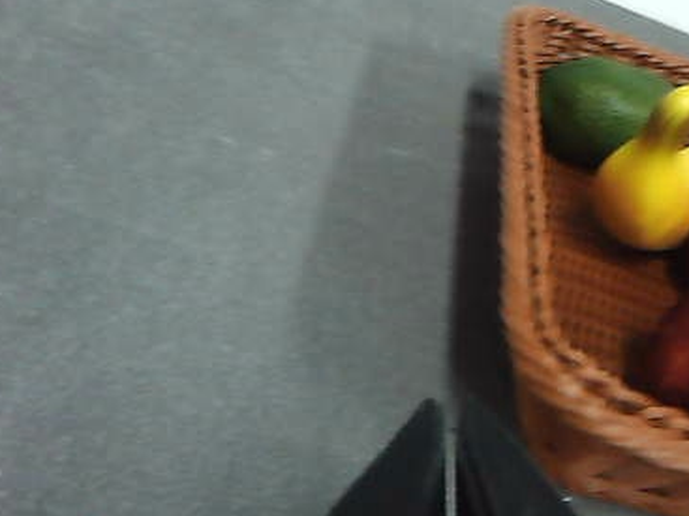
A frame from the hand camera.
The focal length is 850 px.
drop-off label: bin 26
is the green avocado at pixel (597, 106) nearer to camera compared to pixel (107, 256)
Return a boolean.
false
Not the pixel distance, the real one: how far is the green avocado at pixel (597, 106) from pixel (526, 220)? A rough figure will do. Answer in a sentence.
That's roughly 0.16 metres.
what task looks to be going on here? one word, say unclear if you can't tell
Unclear
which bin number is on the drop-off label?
The drop-off label says bin 26.
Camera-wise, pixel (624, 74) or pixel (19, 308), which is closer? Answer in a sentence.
Pixel (19, 308) is the nearer one.
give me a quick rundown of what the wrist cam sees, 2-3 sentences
A brown woven basket sits at the right edge of a plain grey surface, partly cut off by the frame. Inside it are a dark green oval item, a yellow item with a narrow neck, and something dark red. The dark gripper tips show at the bottom, and most of the surface to the left is empty.
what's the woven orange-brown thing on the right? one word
Basket
